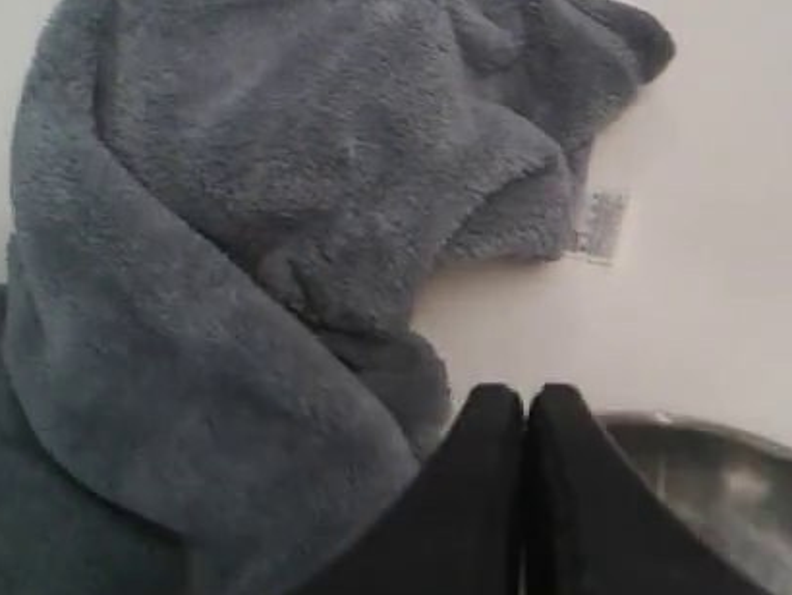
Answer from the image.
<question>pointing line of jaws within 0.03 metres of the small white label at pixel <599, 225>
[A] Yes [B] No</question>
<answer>B</answer>
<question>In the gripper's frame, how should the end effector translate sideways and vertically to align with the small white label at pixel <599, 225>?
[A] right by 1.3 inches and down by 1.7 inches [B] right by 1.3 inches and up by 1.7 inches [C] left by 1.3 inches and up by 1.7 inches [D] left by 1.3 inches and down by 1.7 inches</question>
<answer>A</answer>
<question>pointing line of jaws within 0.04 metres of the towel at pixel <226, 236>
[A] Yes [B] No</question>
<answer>B</answer>
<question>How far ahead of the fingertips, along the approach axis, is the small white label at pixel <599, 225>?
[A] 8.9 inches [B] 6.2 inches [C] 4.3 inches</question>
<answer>A</answer>
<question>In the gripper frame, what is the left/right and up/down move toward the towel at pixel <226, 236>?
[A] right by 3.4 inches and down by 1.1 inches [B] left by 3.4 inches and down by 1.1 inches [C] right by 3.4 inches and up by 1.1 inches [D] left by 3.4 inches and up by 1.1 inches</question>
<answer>B</answer>
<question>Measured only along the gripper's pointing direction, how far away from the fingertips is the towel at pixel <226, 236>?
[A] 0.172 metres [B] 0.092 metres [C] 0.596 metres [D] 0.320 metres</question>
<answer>A</answer>
